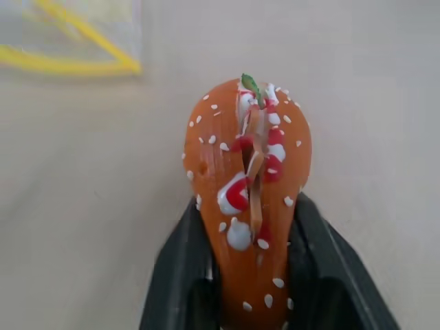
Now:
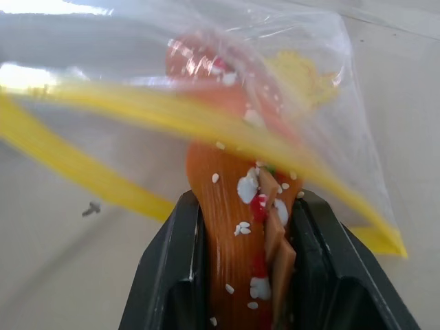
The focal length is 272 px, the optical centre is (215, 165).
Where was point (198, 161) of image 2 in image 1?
moved
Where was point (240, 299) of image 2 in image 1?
moved
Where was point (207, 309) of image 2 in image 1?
on the gripper
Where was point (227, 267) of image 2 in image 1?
moved
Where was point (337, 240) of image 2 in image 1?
on the gripper
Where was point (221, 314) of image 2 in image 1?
moved
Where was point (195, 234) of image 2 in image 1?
on the gripper
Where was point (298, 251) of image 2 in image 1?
on the gripper
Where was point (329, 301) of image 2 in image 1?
on the gripper
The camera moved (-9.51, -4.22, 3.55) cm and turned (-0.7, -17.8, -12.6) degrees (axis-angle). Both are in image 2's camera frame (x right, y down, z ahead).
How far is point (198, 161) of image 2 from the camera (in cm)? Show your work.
Match in image 1: it moved, so can't triangulate
Depth by eye ≈ 7.4 cm
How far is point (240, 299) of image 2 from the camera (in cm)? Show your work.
Match in image 1: it moved, so can't triangulate
Depth by eye ≈ 6.2 cm
